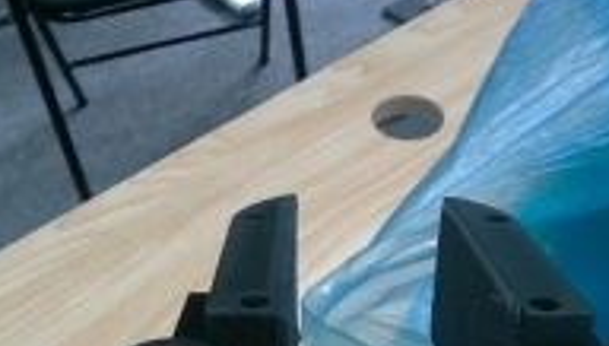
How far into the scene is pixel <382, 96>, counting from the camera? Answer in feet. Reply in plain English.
I'd say 1.7 ft.

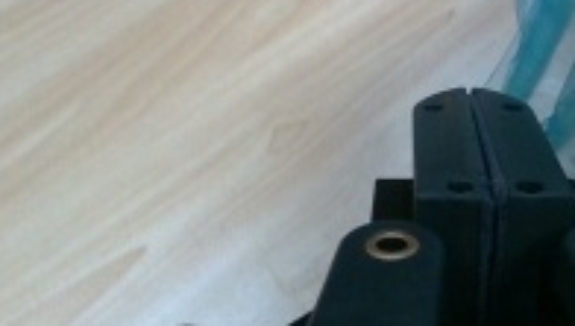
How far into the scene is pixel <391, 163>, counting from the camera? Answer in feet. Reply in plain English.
I'd say 0.9 ft.

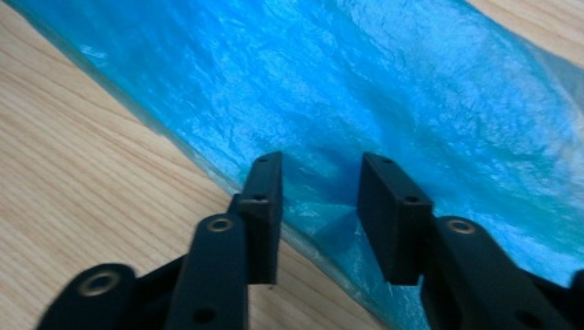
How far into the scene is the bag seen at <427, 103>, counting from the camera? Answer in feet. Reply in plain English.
I'd say 0.4 ft.

